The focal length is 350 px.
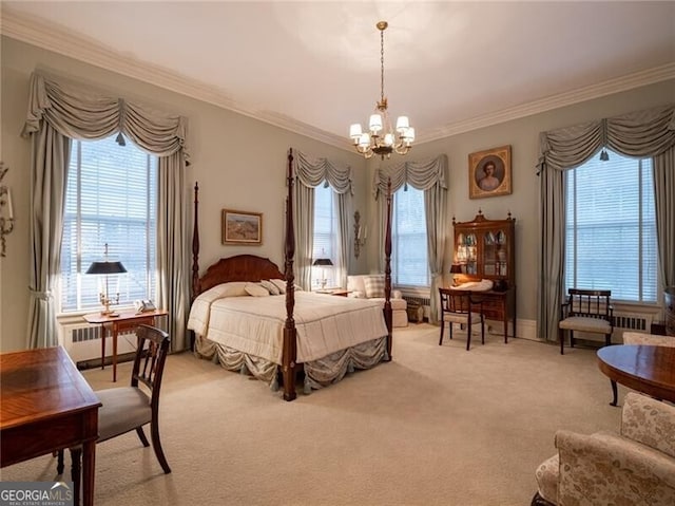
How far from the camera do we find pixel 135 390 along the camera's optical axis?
222 cm

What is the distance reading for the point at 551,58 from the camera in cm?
404

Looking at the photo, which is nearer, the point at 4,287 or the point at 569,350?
the point at 4,287

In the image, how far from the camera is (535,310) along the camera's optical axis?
17.7 ft

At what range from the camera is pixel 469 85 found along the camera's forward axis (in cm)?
467

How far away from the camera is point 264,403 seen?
10.3 feet

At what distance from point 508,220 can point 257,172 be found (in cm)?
401

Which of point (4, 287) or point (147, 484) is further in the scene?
point (4, 287)

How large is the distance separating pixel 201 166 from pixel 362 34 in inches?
108

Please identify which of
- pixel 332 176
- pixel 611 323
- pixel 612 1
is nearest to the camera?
pixel 612 1

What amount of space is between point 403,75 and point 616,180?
3.22 meters

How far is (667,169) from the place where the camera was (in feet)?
14.0

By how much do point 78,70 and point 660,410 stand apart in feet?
18.0

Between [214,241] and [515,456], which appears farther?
[214,241]

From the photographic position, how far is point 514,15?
3.27 meters

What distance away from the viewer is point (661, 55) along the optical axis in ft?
13.2

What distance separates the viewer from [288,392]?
10.5ft

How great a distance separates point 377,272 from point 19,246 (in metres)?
5.61

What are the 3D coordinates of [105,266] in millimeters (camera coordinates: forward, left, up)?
(3621, 2386, -141)

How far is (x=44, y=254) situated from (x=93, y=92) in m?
1.84

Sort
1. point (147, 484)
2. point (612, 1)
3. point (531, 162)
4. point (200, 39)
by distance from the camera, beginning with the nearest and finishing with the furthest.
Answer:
1. point (147, 484)
2. point (612, 1)
3. point (200, 39)
4. point (531, 162)

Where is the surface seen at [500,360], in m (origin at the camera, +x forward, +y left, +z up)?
(4.40, -2.04, -1.35)

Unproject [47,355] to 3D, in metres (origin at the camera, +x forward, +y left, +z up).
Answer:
(1.90, 1.56, -0.55)
